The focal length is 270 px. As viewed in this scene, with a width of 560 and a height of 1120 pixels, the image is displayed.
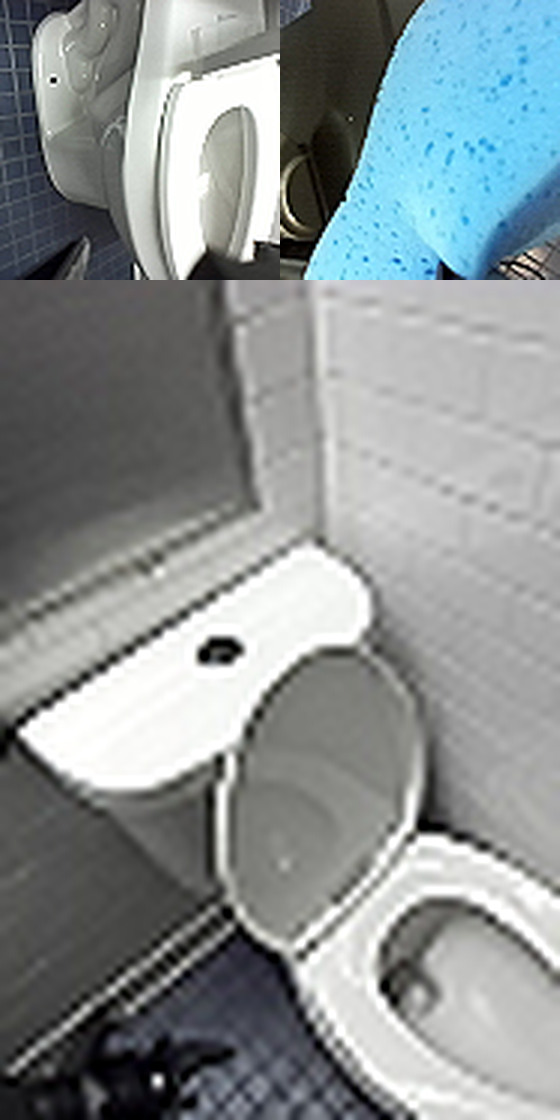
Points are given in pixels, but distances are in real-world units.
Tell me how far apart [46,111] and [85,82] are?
115 mm

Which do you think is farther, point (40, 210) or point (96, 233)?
point (96, 233)

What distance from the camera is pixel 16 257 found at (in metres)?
0.62

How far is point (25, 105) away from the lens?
0.59 metres

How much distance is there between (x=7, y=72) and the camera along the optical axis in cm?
55.8

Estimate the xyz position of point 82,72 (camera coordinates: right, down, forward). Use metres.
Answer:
(-0.136, -0.156, 0.617)

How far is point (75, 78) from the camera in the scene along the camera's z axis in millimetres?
625

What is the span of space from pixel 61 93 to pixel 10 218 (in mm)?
317

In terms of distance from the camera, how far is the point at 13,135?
58.2 centimetres

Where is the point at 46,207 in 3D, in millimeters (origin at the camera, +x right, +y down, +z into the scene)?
(-241, 172, 664)

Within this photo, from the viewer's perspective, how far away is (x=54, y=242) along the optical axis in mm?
698

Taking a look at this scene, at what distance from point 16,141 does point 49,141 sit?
7.3 cm

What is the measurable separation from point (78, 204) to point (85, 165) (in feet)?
0.80

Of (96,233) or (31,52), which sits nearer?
(31,52)

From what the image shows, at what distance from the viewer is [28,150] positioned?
24.04 inches

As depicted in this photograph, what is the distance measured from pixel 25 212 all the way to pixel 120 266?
431 millimetres

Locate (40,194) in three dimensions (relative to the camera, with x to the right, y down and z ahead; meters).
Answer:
(-0.250, 0.138, 0.648)

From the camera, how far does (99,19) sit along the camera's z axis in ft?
1.72

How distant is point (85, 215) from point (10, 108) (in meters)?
0.37

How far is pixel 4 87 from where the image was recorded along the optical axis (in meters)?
0.56
